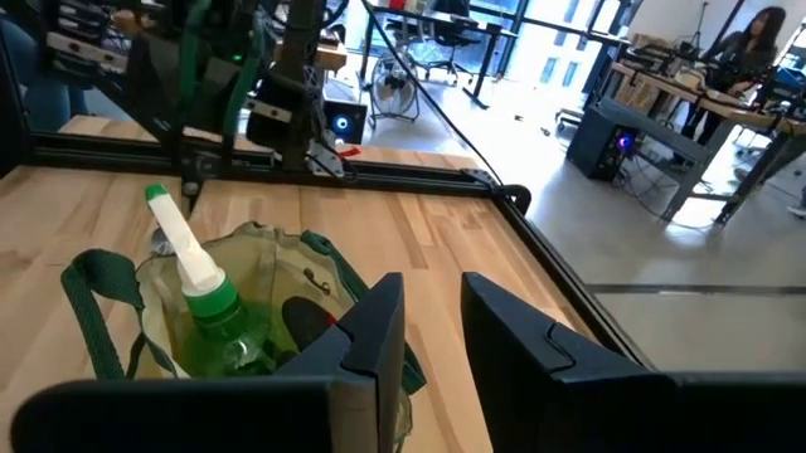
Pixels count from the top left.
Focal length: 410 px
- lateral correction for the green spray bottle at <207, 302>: left
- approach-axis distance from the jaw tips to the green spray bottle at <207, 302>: 12 cm
